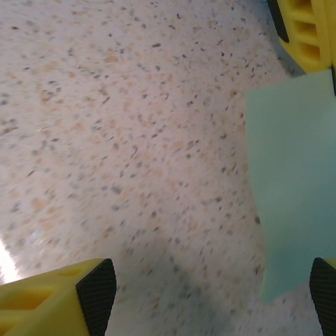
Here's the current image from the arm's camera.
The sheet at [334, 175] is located 0.10 m from the end effector's fingertips.
